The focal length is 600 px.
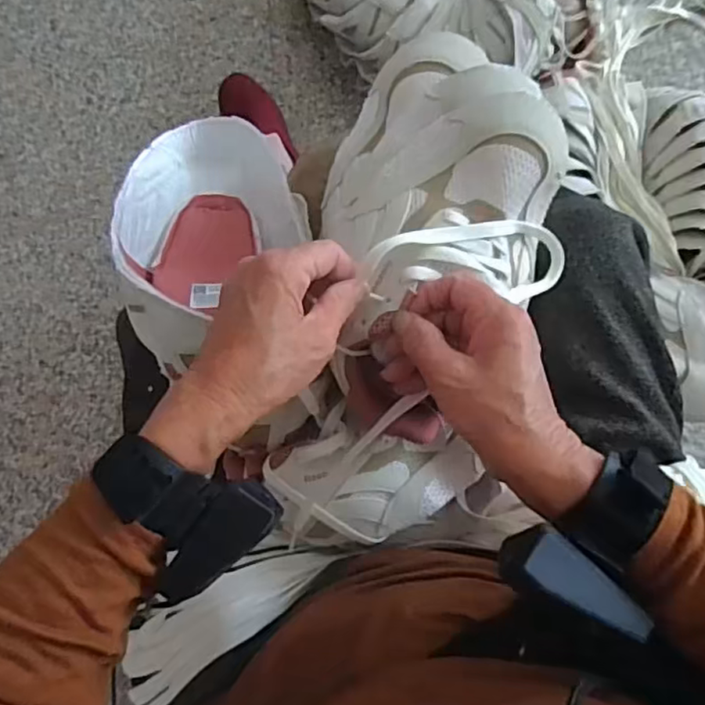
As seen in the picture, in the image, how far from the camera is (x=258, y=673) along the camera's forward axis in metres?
0.394

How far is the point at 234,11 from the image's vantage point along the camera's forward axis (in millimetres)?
936

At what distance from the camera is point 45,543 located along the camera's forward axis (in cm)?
27.8

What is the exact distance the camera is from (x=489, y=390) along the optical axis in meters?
0.326

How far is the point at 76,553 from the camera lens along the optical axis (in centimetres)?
28.0

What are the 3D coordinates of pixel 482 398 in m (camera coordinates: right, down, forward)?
(0.066, 0.024, 0.325)

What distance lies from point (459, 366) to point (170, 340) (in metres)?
0.194

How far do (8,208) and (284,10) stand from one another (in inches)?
20.90

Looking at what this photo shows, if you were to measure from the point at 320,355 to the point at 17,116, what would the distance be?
85.0 centimetres

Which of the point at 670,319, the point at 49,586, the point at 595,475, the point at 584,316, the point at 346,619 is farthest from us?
the point at 670,319

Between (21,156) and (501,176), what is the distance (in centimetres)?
81.0

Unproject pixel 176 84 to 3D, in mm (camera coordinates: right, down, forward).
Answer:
(-281, -423, 926)

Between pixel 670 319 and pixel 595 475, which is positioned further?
pixel 670 319

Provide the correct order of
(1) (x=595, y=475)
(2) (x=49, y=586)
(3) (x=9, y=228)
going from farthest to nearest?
1. (3) (x=9, y=228)
2. (1) (x=595, y=475)
3. (2) (x=49, y=586)

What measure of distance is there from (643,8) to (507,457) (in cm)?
88.6

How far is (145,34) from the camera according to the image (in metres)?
0.930

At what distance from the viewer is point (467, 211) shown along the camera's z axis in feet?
1.302

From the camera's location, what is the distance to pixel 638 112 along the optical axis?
810mm

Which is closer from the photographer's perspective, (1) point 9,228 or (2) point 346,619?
(2) point 346,619

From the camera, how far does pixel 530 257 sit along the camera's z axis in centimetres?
44.1

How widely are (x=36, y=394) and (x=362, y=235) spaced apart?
665mm

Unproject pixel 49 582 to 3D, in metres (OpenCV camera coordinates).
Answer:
(-0.142, 0.107, 0.270)

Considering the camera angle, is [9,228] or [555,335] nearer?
[555,335]
